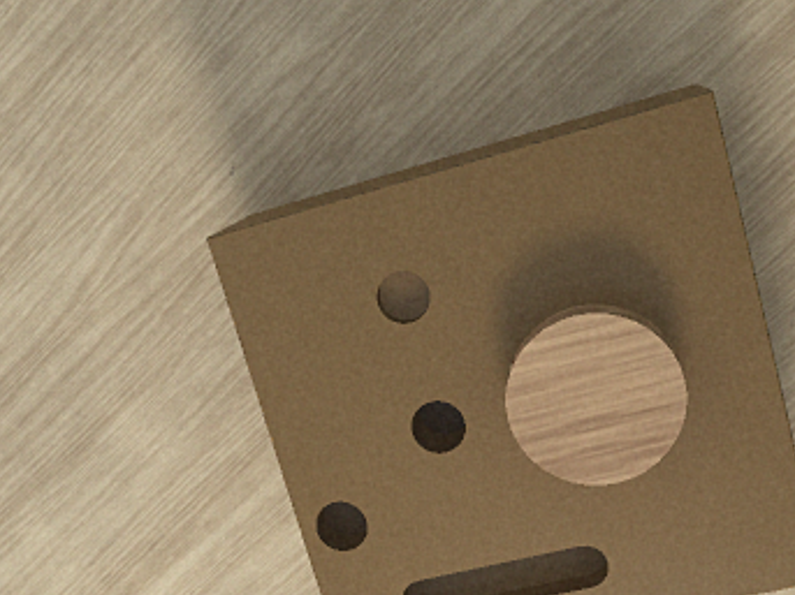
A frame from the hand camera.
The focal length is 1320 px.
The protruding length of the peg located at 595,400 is 0.6 inches.
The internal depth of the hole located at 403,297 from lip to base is 0.2 inches.
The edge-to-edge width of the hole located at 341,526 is 0.7 inches.
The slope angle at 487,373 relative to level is 0°.
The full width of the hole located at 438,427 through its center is 0.7 inches.
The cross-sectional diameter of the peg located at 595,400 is 2.0 inches.
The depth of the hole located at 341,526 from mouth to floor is 0.6 inches.
